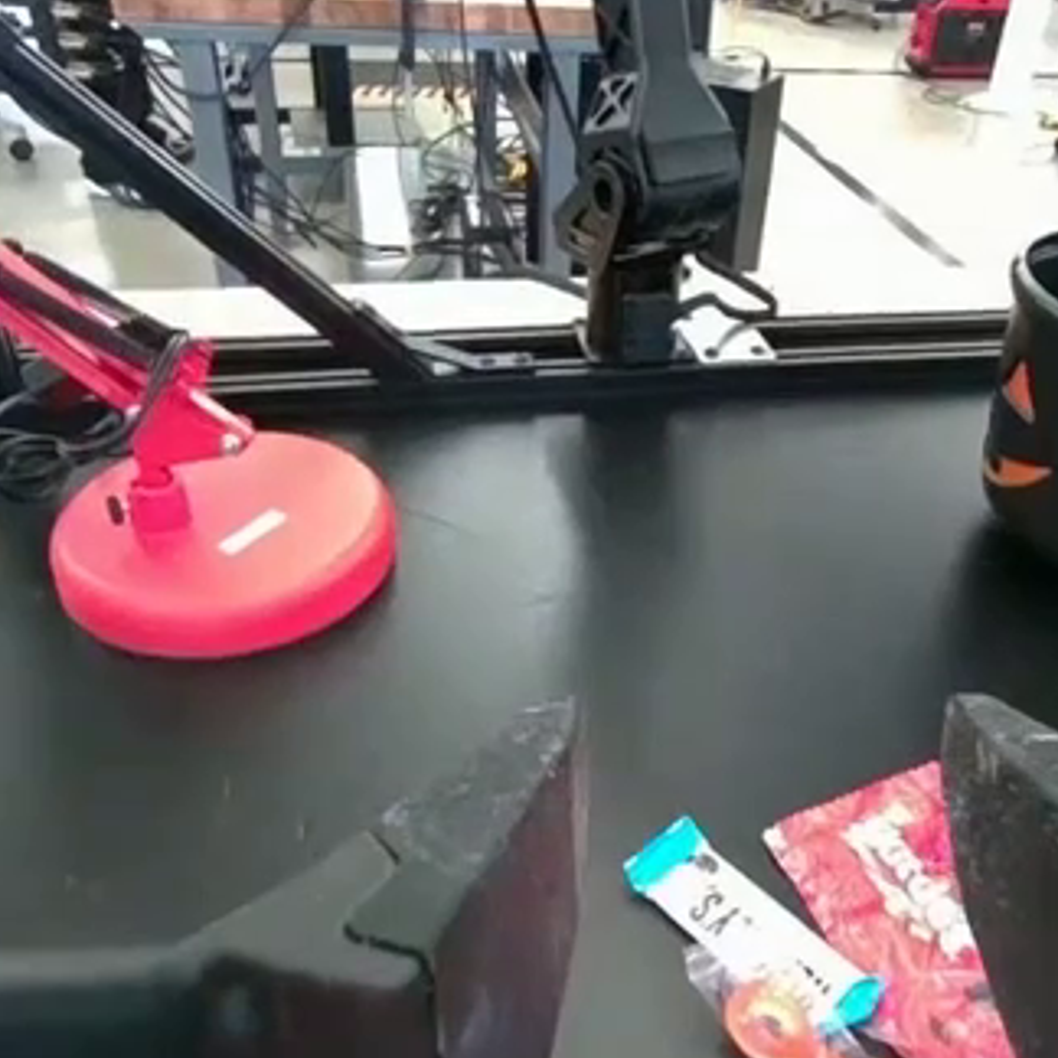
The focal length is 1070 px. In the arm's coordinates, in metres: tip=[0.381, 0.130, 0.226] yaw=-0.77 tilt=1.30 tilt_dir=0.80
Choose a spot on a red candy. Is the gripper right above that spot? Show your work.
Red candy: pixel (860, 850)
Where the gripper would land: below the image
Offset right in the image ≈ 0.063 m
Offset up in the image ≈ 0.169 m
Image right, in the arm's axes = (cos(yaw), sin(yaw)) = (cos(-0.77), sin(-0.77)) = (0.718, -0.696)
Image up, in the arm's axes = (-sin(yaw), cos(yaw)) = (0.696, 0.718)
Move = offset right * image right + offset up * image up = 0.063 * (0.718, -0.696) + 0.169 * (0.696, 0.718) = (0.163, 0.077) m
Target = tip + move = (0.381, 0.130) + (0.163, 0.077) = (0.544, 0.207) m
Length of the move = sqrt(0.163^2 + 0.077^2) = 0.180 m
Lined up (within 0.02 m)? 0.180 >= 0.02, so no
